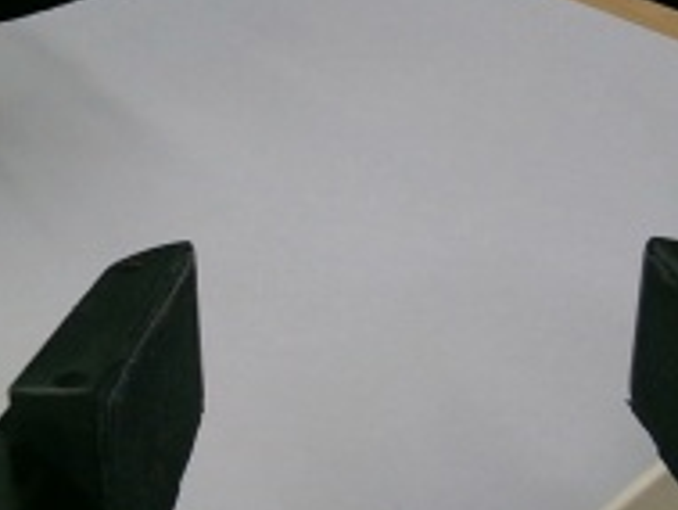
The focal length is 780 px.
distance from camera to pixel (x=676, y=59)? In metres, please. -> 0.476
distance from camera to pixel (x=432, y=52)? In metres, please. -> 0.499
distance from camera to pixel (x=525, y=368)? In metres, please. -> 0.307
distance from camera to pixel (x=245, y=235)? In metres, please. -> 0.375
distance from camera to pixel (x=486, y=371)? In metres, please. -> 0.307
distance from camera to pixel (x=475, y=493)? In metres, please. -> 0.268
